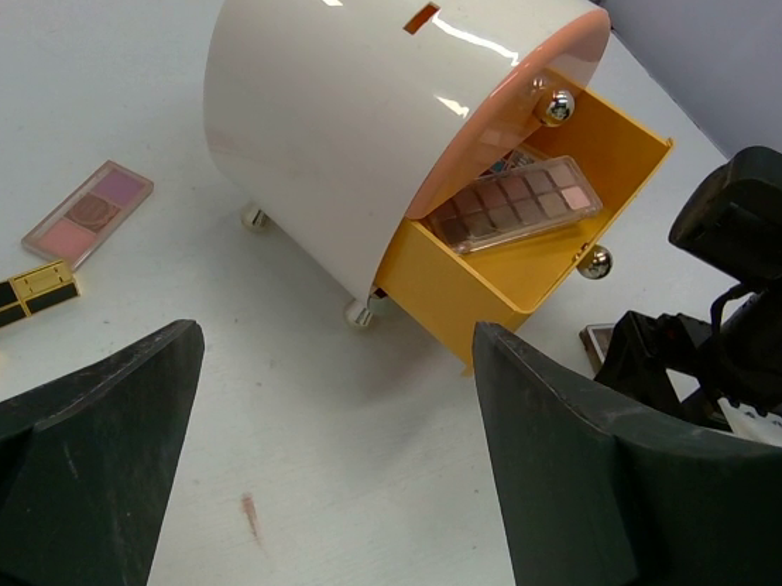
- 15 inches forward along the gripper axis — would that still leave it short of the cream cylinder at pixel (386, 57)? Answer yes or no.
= No
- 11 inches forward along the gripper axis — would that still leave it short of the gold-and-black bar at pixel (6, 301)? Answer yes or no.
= No
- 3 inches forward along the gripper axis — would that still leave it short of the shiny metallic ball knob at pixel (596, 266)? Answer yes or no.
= Yes
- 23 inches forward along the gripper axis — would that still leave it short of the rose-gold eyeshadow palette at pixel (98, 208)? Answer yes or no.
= No
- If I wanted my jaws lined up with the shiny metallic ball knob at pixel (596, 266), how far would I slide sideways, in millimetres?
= 159 to the right
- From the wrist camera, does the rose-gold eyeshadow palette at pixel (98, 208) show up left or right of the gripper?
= left
